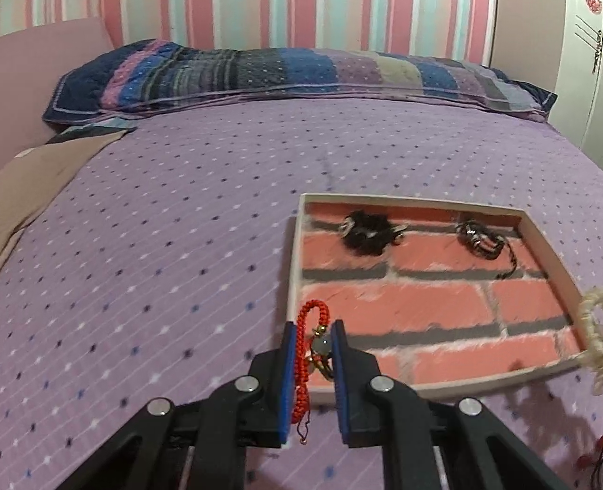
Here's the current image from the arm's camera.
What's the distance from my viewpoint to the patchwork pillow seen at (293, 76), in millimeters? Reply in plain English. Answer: Looking through the camera, the patchwork pillow seen at (293, 76) is about 846 millimeters away.
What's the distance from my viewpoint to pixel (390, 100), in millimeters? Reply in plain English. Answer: Looking through the camera, pixel (390, 100) is about 884 millimeters away.
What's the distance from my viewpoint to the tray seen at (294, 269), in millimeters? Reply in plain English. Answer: Looking through the camera, the tray seen at (294, 269) is about 258 millimeters away.
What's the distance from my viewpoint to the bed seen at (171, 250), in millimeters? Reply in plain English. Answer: Looking through the camera, the bed seen at (171, 250) is about 327 millimeters away.
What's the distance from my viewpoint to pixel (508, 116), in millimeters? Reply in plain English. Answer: Looking through the camera, pixel (508, 116) is about 944 millimeters away.
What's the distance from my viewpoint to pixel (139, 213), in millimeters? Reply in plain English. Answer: Looking through the camera, pixel (139, 213) is about 388 millimeters away.
